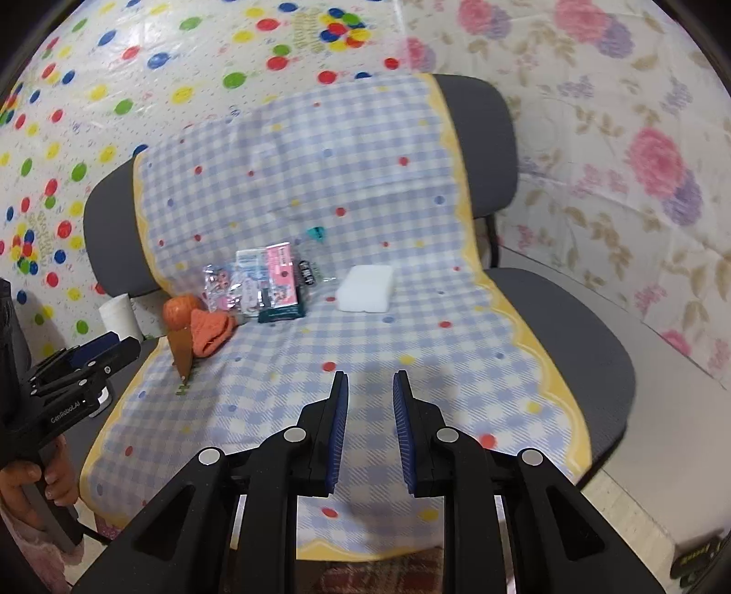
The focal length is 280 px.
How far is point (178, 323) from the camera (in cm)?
42.3
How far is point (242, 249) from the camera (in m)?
0.42
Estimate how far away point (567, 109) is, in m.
0.30
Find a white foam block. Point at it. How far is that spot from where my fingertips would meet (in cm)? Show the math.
Where the fingertips would meet: pixel (371, 389), depth ≈ 12.9 cm
White foam block: pixel (366, 289), depth ≈ 38.3 cm
Ahead = object depth - fingertip depth = 38.3 - 12.9 = 25.4 cm
Right of the fingertips ≈ -0.4 cm
Down from the fingertips ≈ -6.6 cm
Straight-line distance = sqrt(ahead^2 + right^2 + down^2) = sqrt(25.4^2 + (-0.4)^2 + (-6.6)^2) = 26.2 cm
